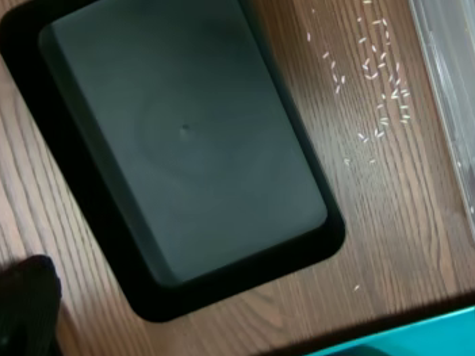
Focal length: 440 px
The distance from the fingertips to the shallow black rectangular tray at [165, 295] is 329 mm.
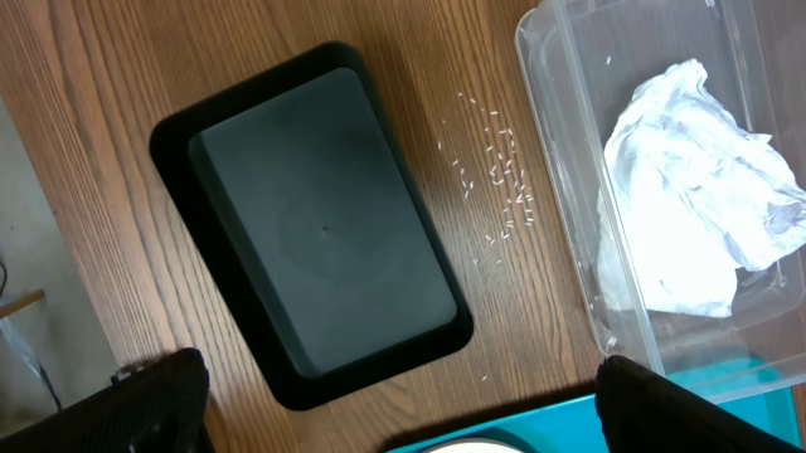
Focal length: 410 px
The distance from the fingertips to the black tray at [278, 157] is 306 mm.
